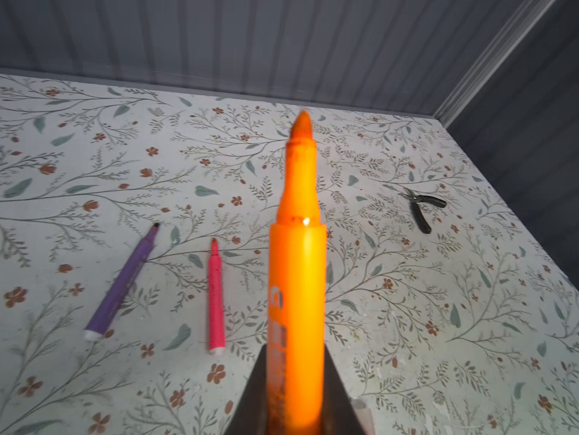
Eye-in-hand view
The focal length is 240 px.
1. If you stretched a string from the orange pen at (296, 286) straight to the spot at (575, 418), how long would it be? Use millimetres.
The spot at (575, 418) lies at a distance from the orange pen at (296, 286) of about 503mm.
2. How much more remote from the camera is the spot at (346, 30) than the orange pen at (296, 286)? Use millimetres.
The depth of the spot at (346, 30) minus the depth of the orange pen at (296, 286) comes out to 424mm.
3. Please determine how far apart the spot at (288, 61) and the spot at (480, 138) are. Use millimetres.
The distance from the spot at (288, 61) to the spot at (480, 138) is 547mm.
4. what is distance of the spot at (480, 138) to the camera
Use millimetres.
The distance between the camera and the spot at (480, 138) comes out to 650mm.
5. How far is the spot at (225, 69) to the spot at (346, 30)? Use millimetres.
Measured point to point, the spot at (225, 69) and the spot at (346, 30) are 250mm apart.
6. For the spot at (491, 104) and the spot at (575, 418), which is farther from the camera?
Measured from the camera, the farther of the spot at (491, 104) and the spot at (575, 418) is the spot at (491, 104).
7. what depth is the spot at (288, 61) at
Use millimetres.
The z-distance from the camera to the spot at (288, 61) is 504mm.
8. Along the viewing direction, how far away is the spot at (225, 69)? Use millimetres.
Seen from the camera, the spot at (225, 69) lies at a depth of 484mm.
